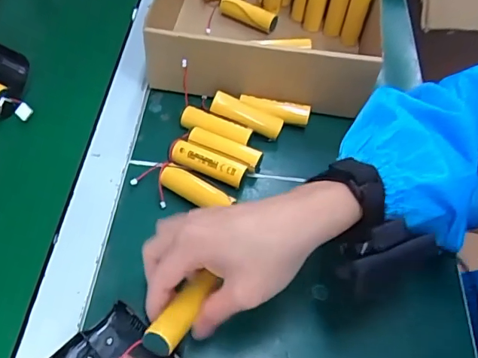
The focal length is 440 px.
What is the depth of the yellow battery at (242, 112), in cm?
43.3
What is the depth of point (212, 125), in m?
0.426
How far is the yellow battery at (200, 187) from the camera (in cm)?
39.8
